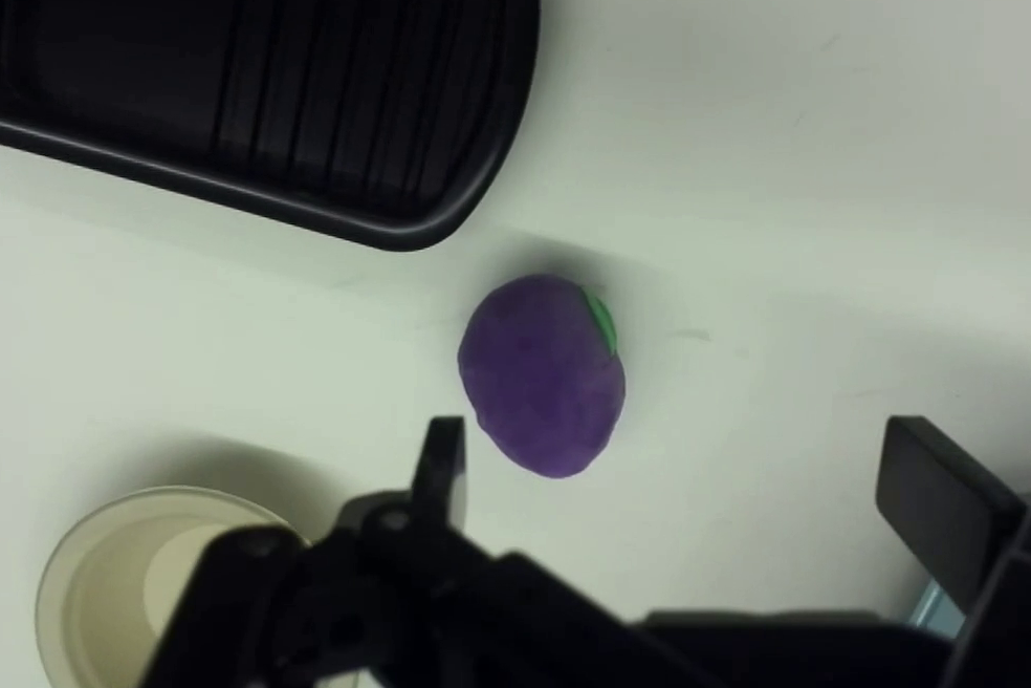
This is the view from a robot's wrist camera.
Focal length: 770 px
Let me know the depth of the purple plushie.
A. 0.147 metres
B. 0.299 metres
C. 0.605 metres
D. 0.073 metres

B.

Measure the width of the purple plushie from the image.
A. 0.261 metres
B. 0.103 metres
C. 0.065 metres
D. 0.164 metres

C.

